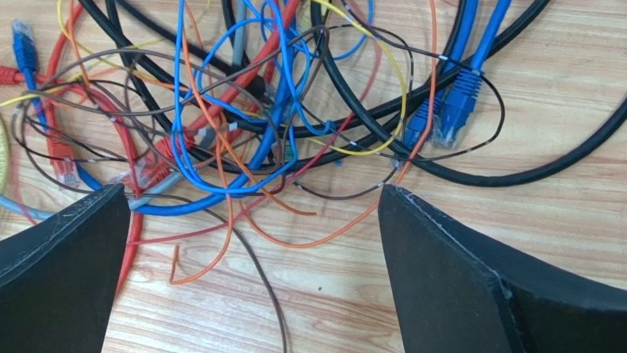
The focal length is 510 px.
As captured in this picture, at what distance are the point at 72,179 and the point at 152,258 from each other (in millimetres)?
79

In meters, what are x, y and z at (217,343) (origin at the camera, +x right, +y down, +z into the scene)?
(-0.053, 0.091, 0.282)

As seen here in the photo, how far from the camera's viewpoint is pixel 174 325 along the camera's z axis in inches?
11.31

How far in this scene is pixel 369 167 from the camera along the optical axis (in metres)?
0.29

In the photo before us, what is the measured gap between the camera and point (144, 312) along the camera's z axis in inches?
11.46

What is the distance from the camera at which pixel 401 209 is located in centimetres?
13.0

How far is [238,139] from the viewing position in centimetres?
29.6

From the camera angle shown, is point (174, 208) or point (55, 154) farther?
point (55, 154)

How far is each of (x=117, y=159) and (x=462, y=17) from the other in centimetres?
22.4

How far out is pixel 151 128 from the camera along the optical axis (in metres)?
0.31

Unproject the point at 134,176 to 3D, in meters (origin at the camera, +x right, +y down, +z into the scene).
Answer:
(-0.111, 0.000, 0.307)

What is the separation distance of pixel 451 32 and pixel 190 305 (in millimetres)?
215

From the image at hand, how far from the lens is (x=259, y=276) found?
0.940 feet

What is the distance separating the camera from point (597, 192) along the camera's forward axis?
27.3 centimetres

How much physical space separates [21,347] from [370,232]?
0.714 feet

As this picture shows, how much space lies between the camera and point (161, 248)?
0.30 meters

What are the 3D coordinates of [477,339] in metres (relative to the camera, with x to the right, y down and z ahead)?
(0.026, 0.026, 0.089)

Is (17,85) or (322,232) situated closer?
(322,232)

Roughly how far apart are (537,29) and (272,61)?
14.9 centimetres

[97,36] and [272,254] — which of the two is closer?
[272,254]

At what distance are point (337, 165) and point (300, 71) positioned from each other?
6.2 centimetres

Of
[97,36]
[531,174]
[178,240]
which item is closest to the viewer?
[531,174]

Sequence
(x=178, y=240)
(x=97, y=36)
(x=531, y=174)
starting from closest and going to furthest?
(x=531, y=174)
(x=178, y=240)
(x=97, y=36)
